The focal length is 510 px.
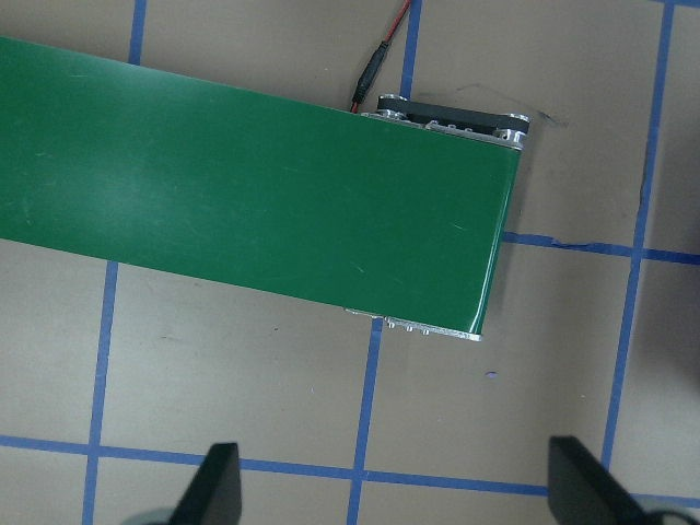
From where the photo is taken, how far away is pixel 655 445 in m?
0.494

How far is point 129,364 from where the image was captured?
0.460 meters

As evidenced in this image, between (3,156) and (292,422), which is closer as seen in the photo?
(3,156)

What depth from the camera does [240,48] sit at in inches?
17.74

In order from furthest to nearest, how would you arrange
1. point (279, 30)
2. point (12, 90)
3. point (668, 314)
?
point (668, 314), point (279, 30), point (12, 90)

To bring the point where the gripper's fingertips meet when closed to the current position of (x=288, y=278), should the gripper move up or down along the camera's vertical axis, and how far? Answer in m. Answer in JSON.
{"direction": "up", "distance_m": 0.045}

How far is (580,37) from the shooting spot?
1.532 feet

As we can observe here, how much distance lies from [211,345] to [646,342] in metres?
0.414

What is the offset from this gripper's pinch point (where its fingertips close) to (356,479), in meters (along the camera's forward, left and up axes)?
(0.319, 0.011, -0.149)

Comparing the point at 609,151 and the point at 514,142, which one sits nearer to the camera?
the point at 514,142

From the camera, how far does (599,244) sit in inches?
18.86

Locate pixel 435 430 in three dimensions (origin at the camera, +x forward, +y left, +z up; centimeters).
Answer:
(48.0, -7.5, -16.3)

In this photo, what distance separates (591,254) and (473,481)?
0.245 meters

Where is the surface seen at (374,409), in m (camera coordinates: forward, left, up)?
(0.476, -0.017, -0.142)

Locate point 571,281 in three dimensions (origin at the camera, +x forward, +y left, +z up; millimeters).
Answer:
(480, -204, -21)

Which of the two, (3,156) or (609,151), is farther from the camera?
(609,151)

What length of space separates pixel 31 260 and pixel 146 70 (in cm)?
20.6

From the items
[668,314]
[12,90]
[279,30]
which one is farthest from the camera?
[668,314]

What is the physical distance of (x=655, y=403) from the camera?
0.491 m

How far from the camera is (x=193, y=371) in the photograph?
0.464m

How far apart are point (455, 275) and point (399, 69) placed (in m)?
0.198

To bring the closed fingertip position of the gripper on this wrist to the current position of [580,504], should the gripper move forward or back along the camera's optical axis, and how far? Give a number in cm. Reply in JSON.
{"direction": "back", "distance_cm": 3.5}

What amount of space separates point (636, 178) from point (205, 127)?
15.42 inches

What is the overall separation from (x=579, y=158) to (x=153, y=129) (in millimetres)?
374

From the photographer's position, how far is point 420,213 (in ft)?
1.305

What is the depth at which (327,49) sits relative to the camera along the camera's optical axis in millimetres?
455

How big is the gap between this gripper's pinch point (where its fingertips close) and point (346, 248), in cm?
24.7
